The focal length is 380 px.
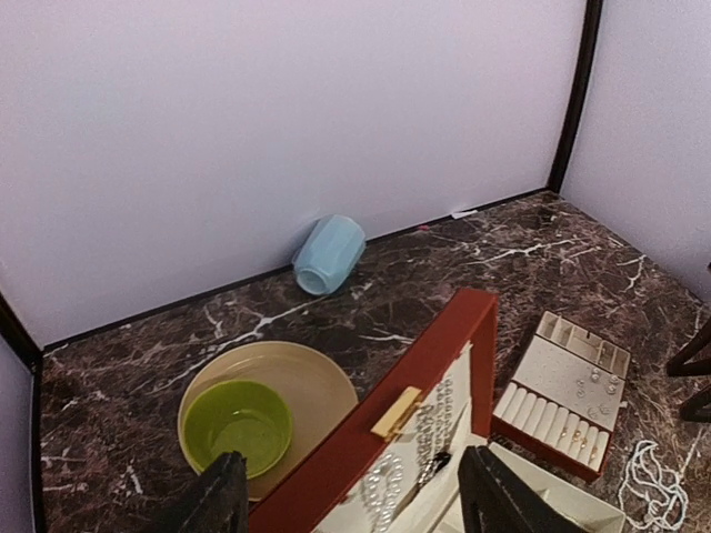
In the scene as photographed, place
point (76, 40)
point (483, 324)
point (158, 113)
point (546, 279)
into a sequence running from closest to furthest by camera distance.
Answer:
1. point (483, 324)
2. point (76, 40)
3. point (158, 113)
4. point (546, 279)

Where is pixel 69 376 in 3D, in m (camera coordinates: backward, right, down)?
(-0.422, -0.388, 0.153)

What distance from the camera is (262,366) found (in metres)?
0.445

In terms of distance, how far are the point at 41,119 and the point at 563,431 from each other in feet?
2.300

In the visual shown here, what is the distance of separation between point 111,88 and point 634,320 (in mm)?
828

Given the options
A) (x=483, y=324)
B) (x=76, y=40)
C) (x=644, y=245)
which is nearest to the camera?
(x=483, y=324)

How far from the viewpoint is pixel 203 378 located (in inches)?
16.36

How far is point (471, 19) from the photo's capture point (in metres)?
0.516

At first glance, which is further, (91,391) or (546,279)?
(546,279)

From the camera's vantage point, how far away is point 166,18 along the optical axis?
337 millimetres

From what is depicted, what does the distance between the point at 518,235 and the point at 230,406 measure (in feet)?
1.943

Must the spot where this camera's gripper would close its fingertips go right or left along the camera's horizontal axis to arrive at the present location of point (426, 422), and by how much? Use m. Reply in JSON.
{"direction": "right", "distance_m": 0.050}

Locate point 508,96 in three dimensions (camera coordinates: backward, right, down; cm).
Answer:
(-65.2, 31.9, -33.8)

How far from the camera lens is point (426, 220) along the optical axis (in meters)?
0.741

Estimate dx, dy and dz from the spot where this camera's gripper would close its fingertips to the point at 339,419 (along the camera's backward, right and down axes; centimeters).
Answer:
(-29.7, -1.0, 10.9)

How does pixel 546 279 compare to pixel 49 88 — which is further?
pixel 546 279

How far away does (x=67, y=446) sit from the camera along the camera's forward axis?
0.344m

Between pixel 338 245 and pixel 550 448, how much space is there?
0.379m

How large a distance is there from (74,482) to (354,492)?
0.365 metres

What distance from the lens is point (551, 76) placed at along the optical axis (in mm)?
675

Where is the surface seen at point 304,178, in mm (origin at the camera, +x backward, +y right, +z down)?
(-557, -61, -134)

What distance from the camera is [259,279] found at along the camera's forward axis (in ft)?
1.983

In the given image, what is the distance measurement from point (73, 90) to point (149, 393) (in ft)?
1.246

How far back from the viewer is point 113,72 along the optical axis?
1.126 ft

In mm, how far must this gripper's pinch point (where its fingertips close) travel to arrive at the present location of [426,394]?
106

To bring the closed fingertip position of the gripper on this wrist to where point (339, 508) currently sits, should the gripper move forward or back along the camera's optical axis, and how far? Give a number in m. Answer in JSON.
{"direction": "forward", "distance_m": 0.078}
